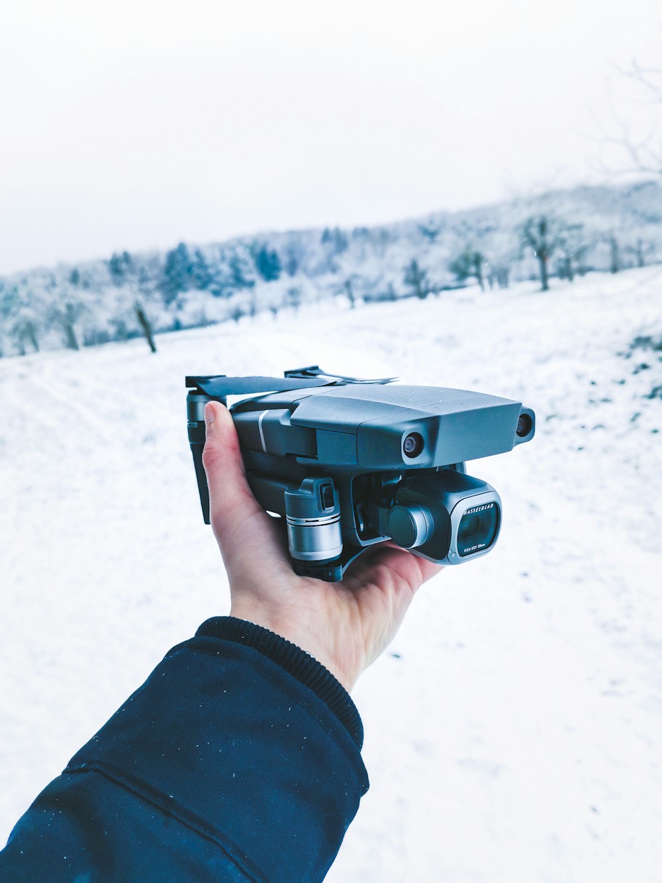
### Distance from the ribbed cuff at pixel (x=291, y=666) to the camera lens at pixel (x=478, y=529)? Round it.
Close to 12 centimetres.

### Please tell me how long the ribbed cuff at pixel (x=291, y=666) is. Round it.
My estimate is 9 centimetres.

